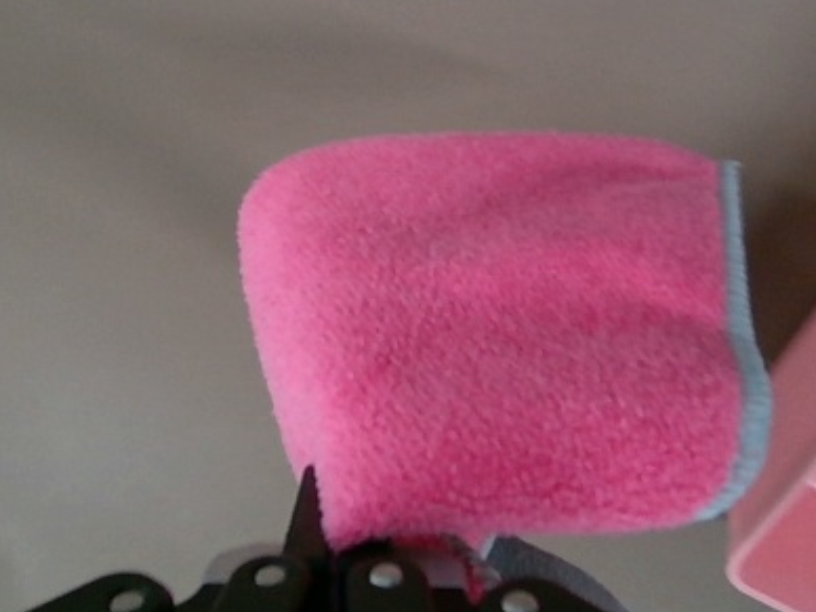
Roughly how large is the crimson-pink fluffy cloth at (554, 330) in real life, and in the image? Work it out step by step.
Physical size ~ 9.6 cm
Endpoints: (257, 346), (749, 321)
Size in pixels = sqrt((749 - 257)**2 + (346 - 321)**2) = 493 px
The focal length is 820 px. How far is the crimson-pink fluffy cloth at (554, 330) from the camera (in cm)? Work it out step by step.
Distance = focal length * physical size / size in pixels = 820 * 9.6 / 493 = 16.0 cm
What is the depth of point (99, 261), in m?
0.50
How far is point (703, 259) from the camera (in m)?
0.16
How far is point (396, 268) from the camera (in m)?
0.16
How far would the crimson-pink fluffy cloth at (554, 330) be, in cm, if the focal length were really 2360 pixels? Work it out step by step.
Distance = focal length * physical size / size in pixels = 2360 * 9.6 / 493 = 46.0 cm
